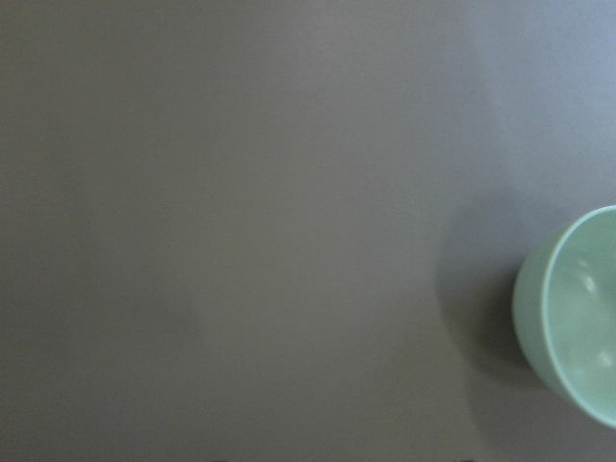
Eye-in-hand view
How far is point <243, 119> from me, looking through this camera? about 272 mm
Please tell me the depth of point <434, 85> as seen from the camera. about 300 mm
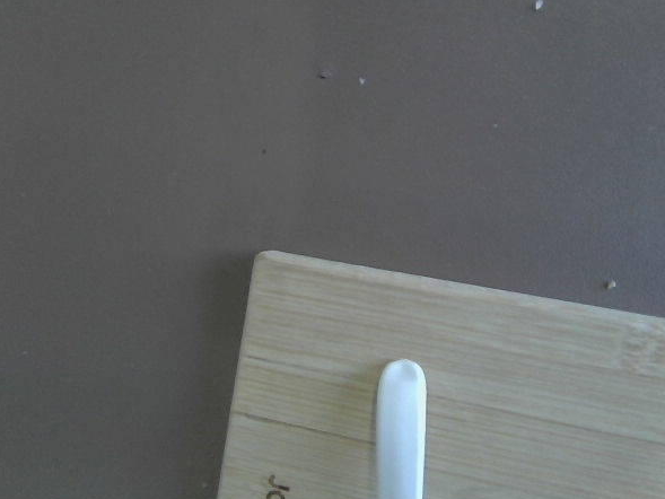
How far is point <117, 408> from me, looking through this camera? about 235 mm
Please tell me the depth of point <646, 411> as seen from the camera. about 181 mm
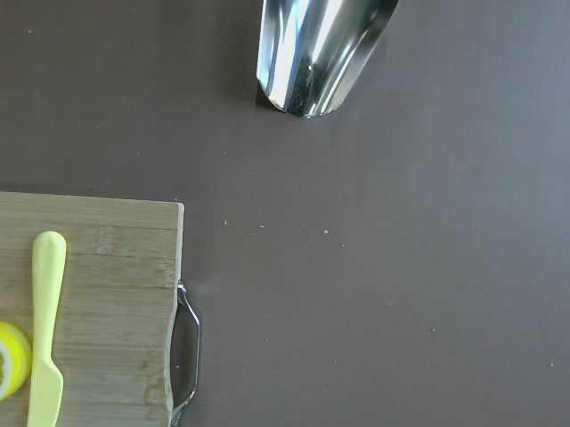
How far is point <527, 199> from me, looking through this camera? about 346 mm
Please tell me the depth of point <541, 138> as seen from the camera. about 346 mm
